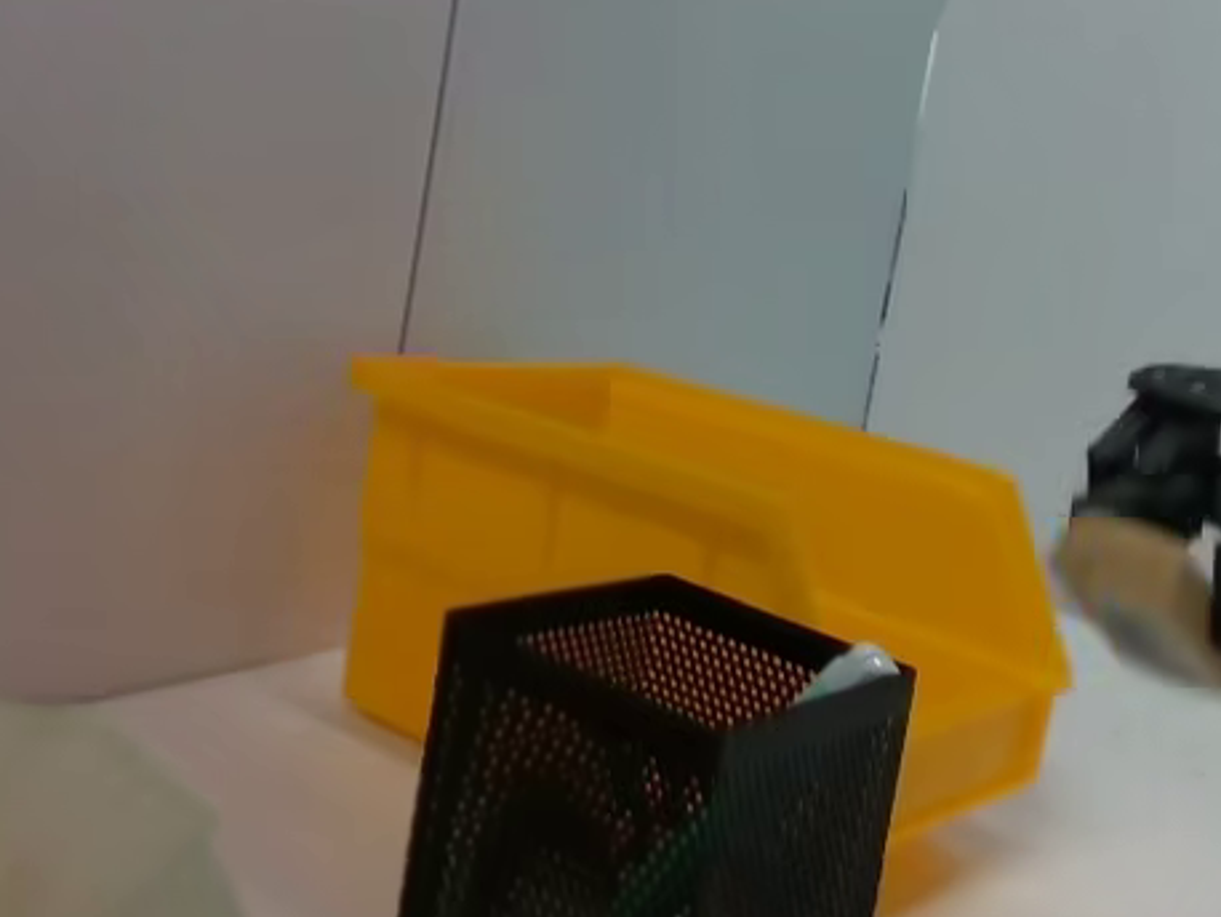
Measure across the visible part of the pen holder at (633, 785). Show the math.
Actual span: about 9.8 cm
Edges: (425, 761), (899, 761)
Span in pixels = 899 - 425 = 474 px
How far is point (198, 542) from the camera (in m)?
0.560
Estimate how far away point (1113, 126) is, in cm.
91.4
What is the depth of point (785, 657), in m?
0.365
